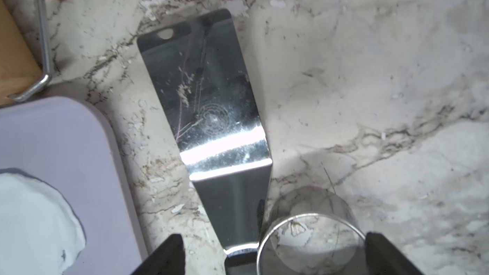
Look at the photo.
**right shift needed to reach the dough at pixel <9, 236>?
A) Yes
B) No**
B) No

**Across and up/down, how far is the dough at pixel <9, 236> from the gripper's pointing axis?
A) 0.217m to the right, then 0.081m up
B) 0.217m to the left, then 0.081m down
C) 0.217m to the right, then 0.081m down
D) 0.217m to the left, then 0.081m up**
B) 0.217m to the left, then 0.081m down

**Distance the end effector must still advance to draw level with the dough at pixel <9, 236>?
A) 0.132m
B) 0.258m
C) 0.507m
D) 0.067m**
D) 0.067m

